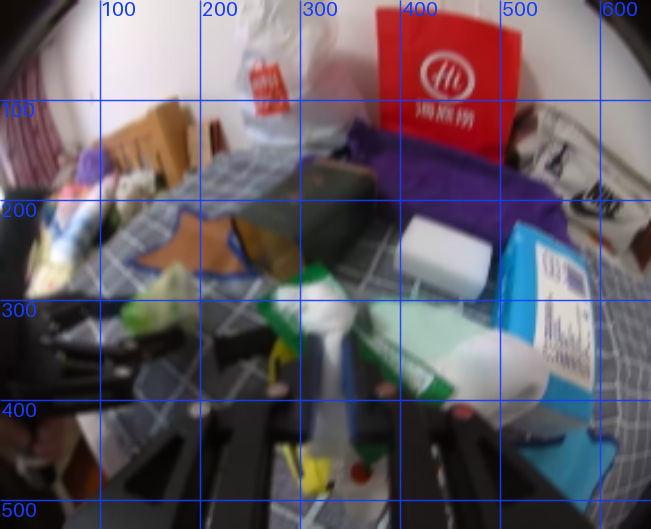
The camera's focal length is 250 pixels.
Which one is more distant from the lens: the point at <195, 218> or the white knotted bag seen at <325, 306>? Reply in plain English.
The more distant is the point at <195, 218>.
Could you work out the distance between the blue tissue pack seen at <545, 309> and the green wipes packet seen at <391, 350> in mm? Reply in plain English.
approx 110 mm
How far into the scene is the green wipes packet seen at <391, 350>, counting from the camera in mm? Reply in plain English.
The camera is 125 mm from the green wipes packet seen at <391, 350>.
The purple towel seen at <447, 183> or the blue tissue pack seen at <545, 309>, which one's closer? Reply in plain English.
Pretty sure it's the blue tissue pack.
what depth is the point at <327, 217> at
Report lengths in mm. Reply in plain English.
It's 182 mm away.
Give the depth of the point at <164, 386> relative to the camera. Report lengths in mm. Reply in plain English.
Somewhere near 153 mm.
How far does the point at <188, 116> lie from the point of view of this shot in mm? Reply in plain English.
About 664 mm from the camera.
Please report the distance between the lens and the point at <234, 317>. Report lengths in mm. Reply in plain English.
Roughly 196 mm from the viewpoint.
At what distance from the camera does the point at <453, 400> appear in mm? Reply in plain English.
About 101 mm.
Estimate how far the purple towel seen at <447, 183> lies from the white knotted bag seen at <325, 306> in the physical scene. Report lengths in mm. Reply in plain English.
Approximately 294 mm.
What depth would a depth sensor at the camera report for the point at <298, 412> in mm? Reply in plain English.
72 mm from the camera.
